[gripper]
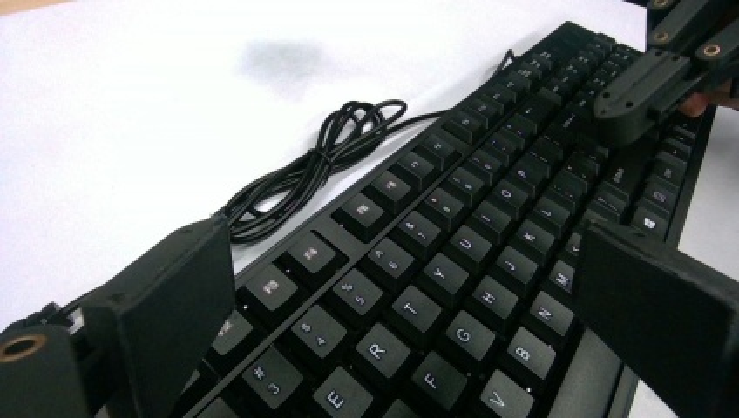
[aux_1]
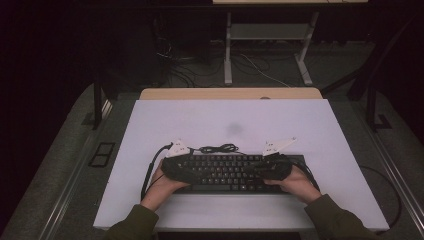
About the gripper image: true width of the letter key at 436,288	1.4 cm
